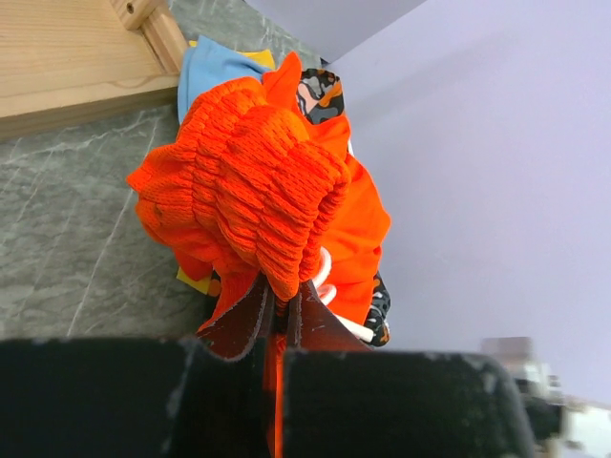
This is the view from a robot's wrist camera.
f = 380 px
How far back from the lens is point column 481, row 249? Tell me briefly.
The distance between the lens and point column 481, row 249 is 0.600m.

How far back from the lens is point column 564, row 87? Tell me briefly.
The distance between the lens and point column 564, row 87 is 0.545m.

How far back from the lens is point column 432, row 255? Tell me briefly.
The distance between the lens and point column 432, row 255 is 0.651m.

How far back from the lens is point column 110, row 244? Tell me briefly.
The distance between the lens and point column 110, row 244 is 0.369m.

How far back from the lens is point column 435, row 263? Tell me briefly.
The distance between the lens and point column 435, row 263 is 0.646m.

